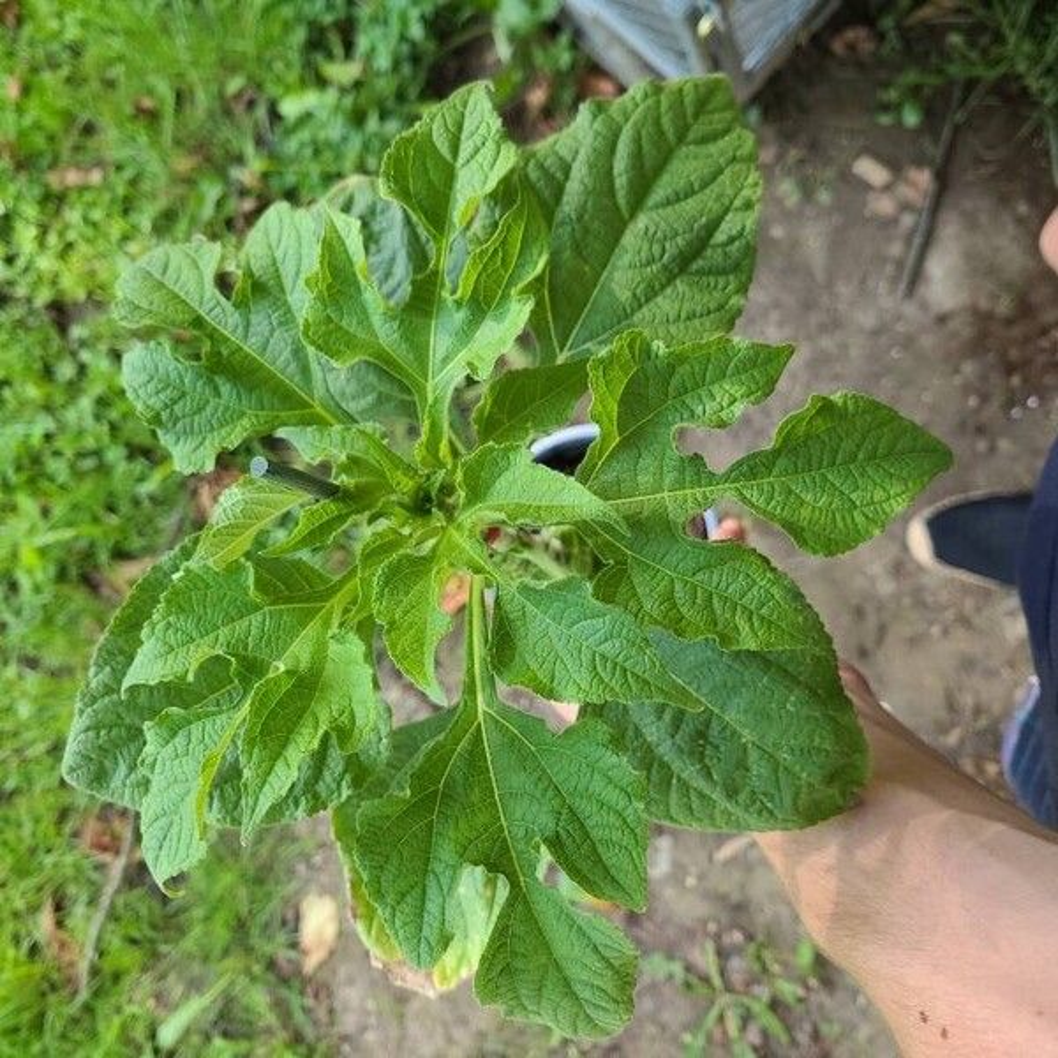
[INFO] direct distance the young leaf seen at (505, 836)–point (713, 683): 13 cm.
[INFO] the young leaf seen at (505, 836) distance to camera: 78 cm.
[INFO] true distance point (593, 602) to point (1055, 640): 38 cm.
[INFO] point (593, 602) depth value: 73 cm.
[INFO] depth reading for point (1055, 640): 100 cm.
